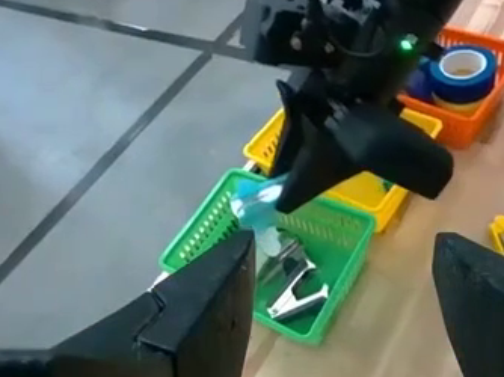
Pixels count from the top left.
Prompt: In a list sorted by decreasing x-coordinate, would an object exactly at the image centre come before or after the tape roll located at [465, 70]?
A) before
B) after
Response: B

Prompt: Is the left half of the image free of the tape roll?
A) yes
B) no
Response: A

